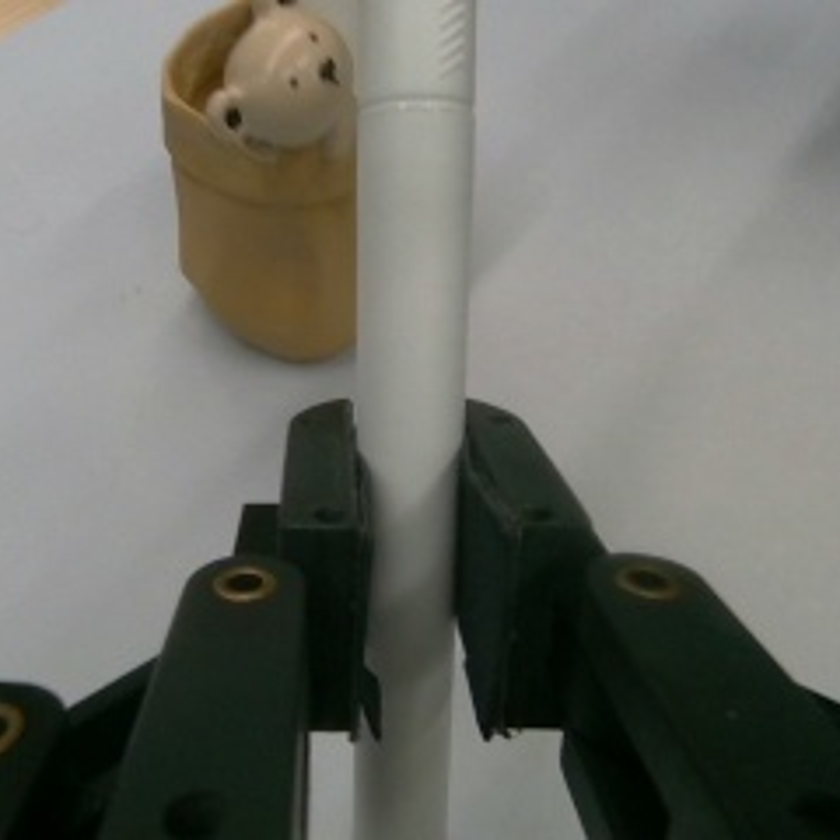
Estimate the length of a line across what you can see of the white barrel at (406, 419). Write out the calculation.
Real size ≈ 1.3 cm
Opposite edges: (354, 419), (463, 420)
Size in pixels = √((463 − 354)² + (420 − 419)²) = 109 px
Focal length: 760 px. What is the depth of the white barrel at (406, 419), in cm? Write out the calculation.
Depth = focal length × real size ÷ size in pixels = 760 × 1.3 ÷ 109 = 9.1 cm
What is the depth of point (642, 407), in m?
0.22
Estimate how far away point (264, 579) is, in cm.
7.2
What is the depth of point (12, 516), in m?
0.21
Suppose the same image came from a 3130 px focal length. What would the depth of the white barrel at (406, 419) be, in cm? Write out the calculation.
Depth = focal length × real size ÷ size in pixels = 3130 × 1.3 ÷ 109 = 37.3 cm
